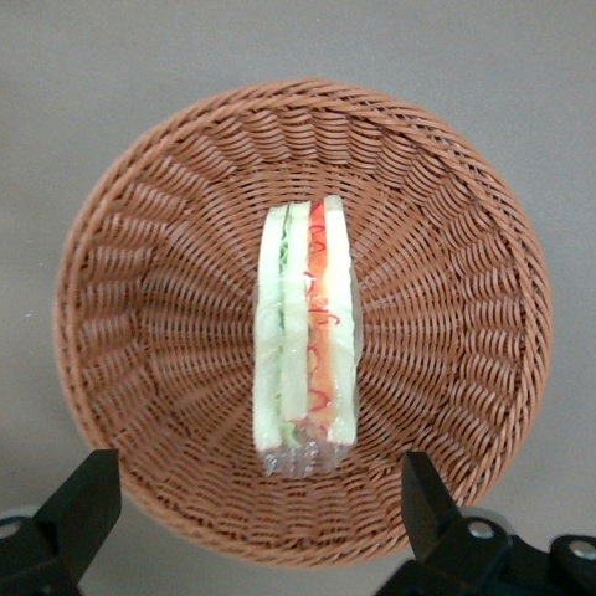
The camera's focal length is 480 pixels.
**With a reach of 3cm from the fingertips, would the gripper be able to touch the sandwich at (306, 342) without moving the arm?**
No.

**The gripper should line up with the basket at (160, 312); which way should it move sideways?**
Left.

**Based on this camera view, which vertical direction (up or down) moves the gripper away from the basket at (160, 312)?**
Down.

